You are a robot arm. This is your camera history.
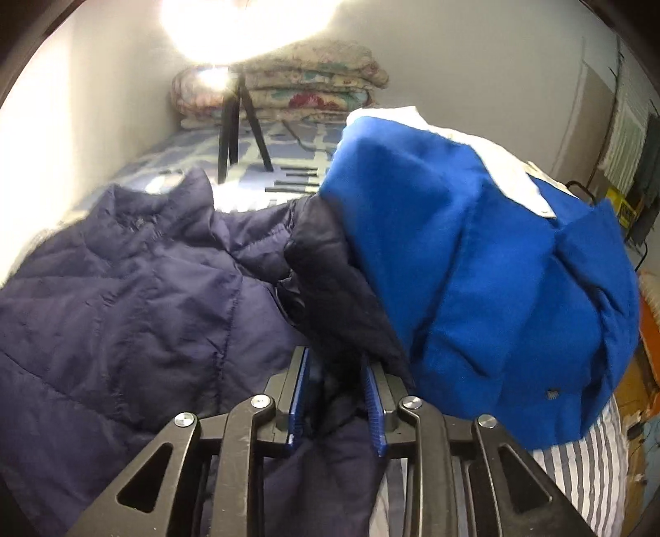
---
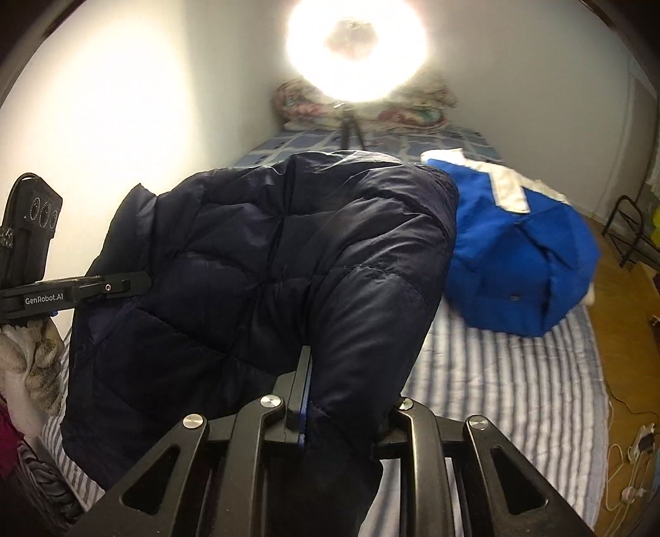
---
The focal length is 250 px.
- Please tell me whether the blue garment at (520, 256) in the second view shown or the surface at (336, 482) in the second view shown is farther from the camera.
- As for the blue garment at (520, 256) in the second view shown and the surface at (336, 482) in the second view shown, the farther away is the blue garment at (520, 256) in the second view shown.
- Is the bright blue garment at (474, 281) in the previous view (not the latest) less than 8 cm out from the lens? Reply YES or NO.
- NO
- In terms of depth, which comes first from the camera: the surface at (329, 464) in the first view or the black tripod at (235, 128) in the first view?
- For the surface at (329, 464) in the first view versus the black tripod at (235, 128) in the first view, closer to the camera is the surface at (329, 464) in the first view.
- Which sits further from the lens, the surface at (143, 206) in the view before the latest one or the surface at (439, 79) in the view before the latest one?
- Seen from the camera, of the surface at (439, 79) in the view before the latest one and the surface at (143, 206) in the view before the latest one the further one is the surface at (439, 79) in the view before the latest one.
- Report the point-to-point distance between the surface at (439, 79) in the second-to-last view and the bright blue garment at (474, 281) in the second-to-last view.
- The distance of the surface at (439, 79) in the second-to-last view from the bright blue garment at (474, 281) in the second-to-last view is about 134.7 cm.
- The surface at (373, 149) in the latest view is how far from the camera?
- The range from the camera to the surface at (373, 149) in the latest view is 76.6 cm.
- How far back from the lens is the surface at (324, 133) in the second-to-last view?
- Seen from the camera, the surface at (324, 133) in the second-to-last view lies at a depth of 61.6 cm.
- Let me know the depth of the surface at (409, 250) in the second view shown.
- The surface at (409, 250) in the second view shown has a depth from the camera of 11.4 cm.
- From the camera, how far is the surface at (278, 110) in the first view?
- In camera coordinates, the surface at (278, 110) in the first view has a depth of 69.4 cm.
